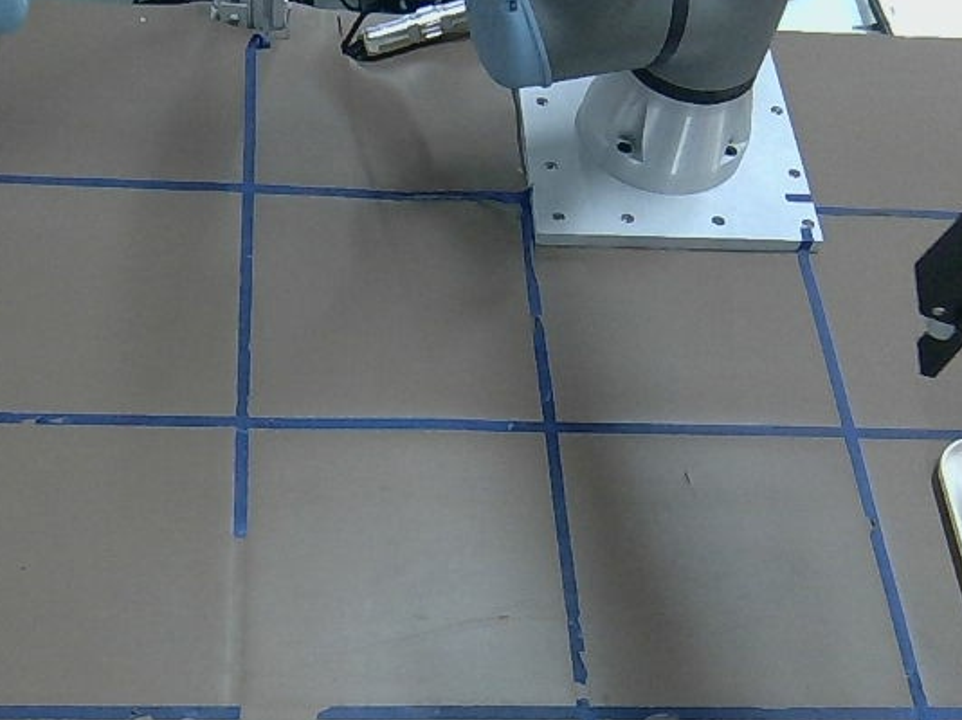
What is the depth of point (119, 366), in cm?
99.1
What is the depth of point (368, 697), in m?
0.864
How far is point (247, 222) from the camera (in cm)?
107.3
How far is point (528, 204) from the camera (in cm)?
108.7
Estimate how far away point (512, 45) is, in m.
0.924
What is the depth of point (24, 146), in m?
1.103
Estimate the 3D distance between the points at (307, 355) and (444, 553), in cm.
20.3
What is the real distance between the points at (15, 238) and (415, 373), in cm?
35.5
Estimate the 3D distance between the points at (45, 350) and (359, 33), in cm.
44.5
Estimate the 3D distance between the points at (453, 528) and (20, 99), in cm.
57.6
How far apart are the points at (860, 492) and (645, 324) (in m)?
0.216
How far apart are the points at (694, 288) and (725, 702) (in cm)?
37.3
